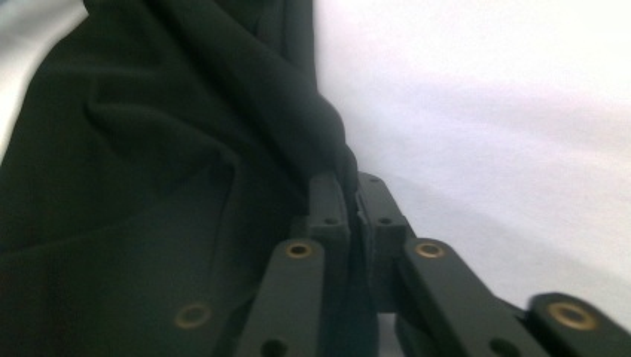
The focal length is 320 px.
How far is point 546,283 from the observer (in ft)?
0.386

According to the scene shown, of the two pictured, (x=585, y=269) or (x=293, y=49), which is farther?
(x=293, y=49)

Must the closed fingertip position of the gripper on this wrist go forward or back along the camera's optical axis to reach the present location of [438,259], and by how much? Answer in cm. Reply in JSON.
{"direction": "back", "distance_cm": 4.8}

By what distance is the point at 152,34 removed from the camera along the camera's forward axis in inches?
7.27

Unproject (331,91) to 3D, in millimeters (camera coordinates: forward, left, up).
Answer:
(177, -9, 47)

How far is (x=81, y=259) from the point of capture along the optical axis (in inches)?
5.67

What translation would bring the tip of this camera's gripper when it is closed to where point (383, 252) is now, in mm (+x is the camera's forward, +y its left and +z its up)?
(-37, -7, -11)

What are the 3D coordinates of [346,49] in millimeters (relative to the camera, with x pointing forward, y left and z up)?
(186, -18, 74)

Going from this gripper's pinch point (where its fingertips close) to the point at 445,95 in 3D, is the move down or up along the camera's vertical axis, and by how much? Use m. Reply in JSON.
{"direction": "up", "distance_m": 0.047}

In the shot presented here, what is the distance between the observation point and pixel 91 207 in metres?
0.162

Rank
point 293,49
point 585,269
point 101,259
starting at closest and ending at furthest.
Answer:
1. point 585,269
2. point 101,259
3. point 293,49

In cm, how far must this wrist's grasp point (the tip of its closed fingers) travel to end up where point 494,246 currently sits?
6.7

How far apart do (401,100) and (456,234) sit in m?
0.071

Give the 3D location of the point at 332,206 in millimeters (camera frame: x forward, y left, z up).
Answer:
(85, -5, -7)

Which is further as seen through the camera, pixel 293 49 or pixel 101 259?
pixel 293 49

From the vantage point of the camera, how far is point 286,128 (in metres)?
0.151

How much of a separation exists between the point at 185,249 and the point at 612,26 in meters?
0.219

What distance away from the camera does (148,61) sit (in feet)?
0.605

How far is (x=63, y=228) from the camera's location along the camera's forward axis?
6.20 inches

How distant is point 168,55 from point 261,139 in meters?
0.076

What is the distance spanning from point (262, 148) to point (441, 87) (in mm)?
94

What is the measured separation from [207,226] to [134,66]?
0.110 metres

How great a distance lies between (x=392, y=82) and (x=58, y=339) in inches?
7.15

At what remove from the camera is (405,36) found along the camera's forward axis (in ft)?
0.586

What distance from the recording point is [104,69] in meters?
0.186

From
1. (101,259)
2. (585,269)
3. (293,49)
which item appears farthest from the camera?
(293,49)
